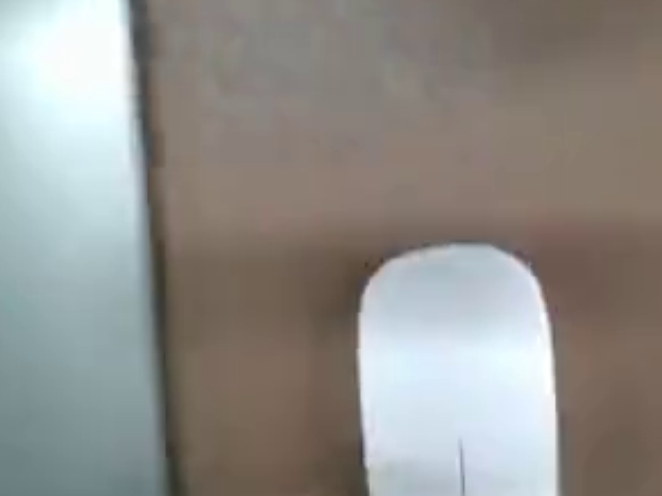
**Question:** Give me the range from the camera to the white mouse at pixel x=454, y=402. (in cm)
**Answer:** 25.5

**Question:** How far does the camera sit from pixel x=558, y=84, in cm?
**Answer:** 25.8

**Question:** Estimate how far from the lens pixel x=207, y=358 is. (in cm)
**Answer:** 27.5

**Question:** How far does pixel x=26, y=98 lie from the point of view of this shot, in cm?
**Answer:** 26.4

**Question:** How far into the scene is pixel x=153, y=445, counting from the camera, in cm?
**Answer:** 27.3

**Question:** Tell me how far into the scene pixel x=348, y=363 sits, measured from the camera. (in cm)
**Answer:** 27.2

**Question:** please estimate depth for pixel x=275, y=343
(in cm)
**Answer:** 27.3

